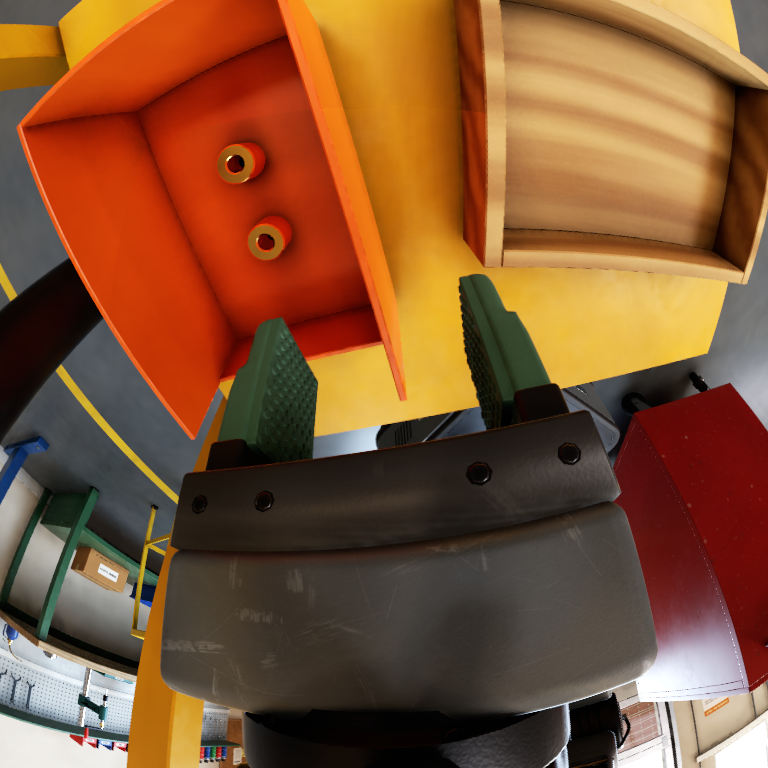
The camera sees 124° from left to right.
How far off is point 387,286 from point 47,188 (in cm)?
21.6

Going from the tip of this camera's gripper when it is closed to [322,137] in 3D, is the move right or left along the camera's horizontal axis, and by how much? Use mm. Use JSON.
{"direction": "left", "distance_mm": 21}

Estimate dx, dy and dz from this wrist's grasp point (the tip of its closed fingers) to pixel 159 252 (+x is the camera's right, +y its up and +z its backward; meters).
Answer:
(-0.155, 0.074, -0.071)

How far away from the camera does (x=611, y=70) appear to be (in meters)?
0.143

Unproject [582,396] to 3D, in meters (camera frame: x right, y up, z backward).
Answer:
(0.431, -0.027, -0.685)

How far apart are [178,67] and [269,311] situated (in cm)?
20.8

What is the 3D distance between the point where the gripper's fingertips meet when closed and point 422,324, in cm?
17.9

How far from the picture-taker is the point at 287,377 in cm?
11.6

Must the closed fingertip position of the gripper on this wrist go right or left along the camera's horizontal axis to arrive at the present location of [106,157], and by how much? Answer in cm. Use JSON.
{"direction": "left", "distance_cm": 17.4}

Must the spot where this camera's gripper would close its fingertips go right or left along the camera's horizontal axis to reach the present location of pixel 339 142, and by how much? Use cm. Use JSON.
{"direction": "left", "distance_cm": 1.8}

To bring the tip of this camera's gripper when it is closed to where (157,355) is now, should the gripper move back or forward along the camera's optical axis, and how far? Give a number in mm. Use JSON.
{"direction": "forward", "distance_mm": 62}

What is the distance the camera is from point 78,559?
4.372ft

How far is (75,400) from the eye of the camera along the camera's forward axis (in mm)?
950

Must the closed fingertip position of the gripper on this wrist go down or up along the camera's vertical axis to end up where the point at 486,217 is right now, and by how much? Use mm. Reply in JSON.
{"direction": "up", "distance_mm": 79}

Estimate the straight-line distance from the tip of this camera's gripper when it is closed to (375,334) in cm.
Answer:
12.0

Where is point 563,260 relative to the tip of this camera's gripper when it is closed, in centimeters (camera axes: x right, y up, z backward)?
(11.9, 6.2, -7.1)

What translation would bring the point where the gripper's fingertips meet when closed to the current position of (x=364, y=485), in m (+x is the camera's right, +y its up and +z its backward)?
(-0.002, -0.038, 0.065)

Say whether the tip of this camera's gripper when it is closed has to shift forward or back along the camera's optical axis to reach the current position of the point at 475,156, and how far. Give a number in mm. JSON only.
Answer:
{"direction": "forward", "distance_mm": 50}

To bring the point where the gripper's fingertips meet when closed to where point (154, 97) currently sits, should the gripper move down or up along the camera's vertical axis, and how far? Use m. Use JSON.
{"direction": "up", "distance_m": 0.186}

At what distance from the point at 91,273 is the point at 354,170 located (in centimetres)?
15.7
